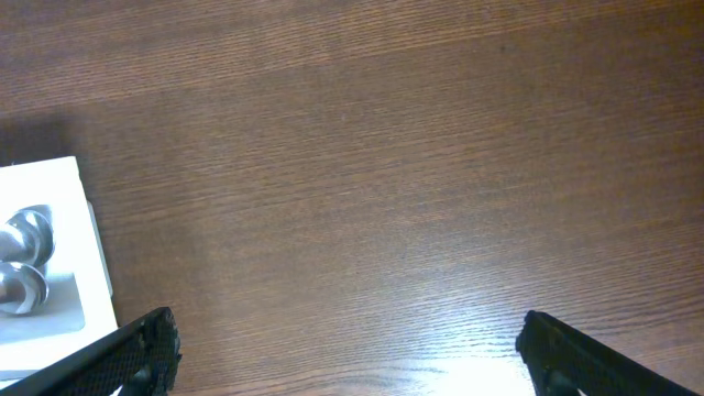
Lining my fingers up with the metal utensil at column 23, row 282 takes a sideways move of 9.0 in left.
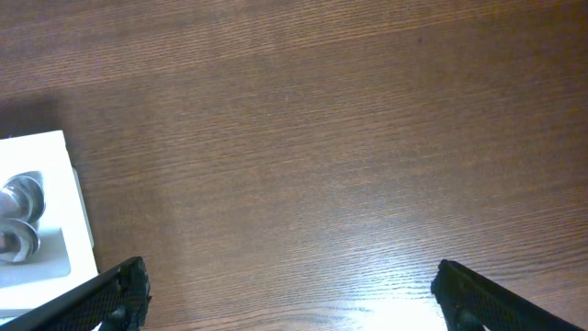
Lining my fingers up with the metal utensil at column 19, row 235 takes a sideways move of 9.0 in left.
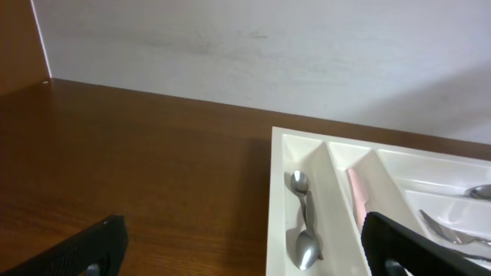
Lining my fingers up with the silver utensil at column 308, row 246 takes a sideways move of 2.7 in right.
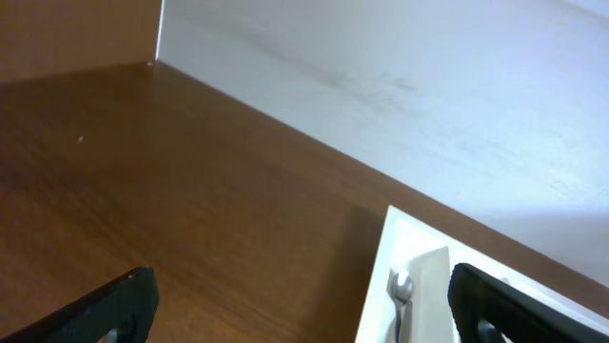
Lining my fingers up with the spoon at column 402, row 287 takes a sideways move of 4.5 in right.
